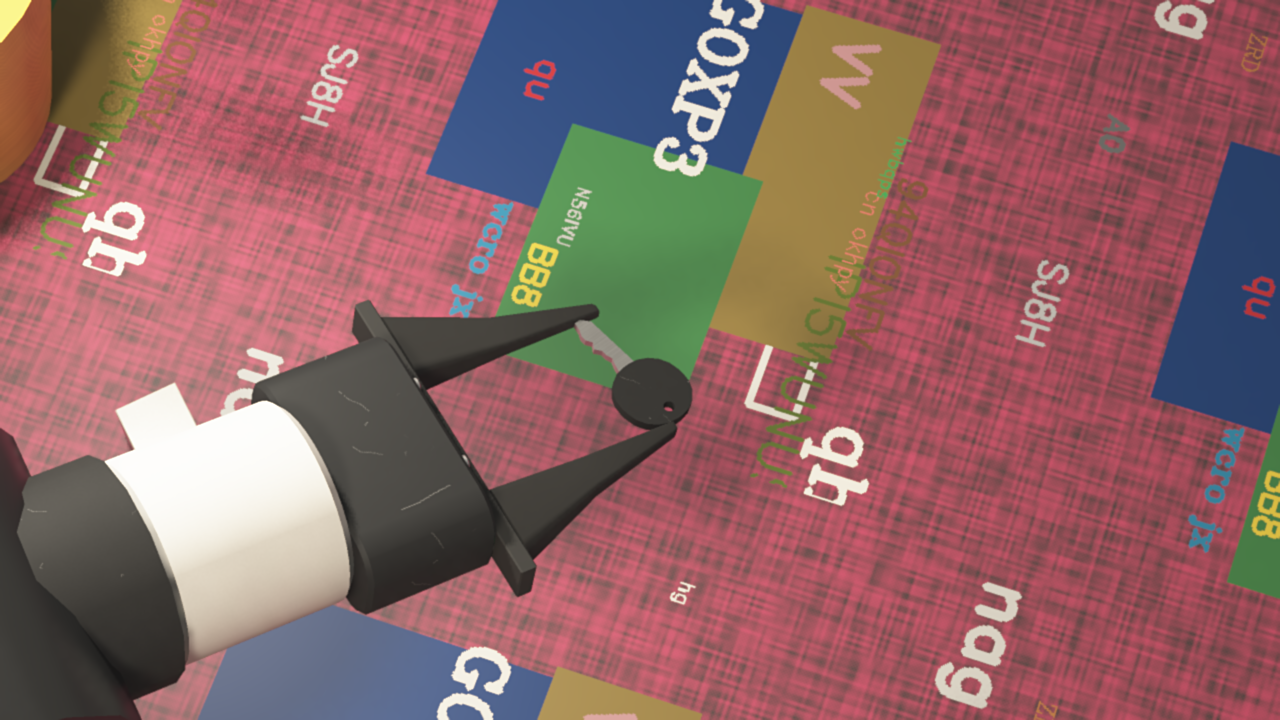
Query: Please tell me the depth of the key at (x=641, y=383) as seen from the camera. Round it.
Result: 1.2 metres
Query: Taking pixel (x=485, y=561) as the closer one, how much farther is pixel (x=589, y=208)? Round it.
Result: 0.3 metres
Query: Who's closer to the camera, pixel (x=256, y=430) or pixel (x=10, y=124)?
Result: pixel (x=256, y=430)
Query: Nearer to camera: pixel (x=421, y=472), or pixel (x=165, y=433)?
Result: pixel (x=421, y=472)
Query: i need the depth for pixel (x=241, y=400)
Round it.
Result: 1.4 metres
